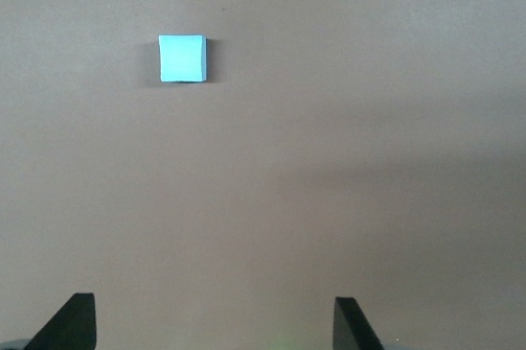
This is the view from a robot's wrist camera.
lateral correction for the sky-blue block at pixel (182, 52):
Left 6.9 cm
